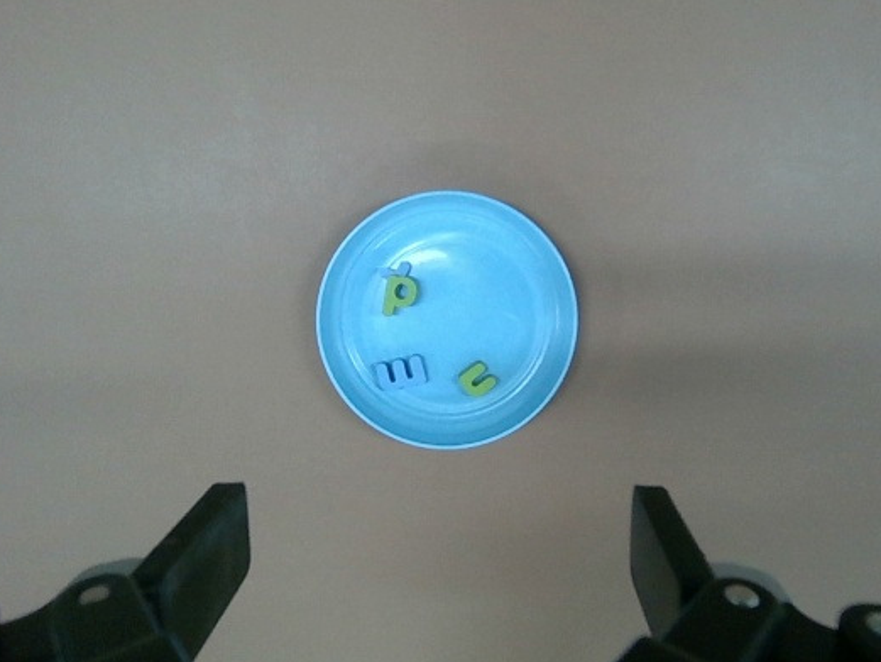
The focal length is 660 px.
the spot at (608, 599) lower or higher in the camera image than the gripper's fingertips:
lower
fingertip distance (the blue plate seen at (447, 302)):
36.1 cm
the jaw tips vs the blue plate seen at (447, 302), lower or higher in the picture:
lower
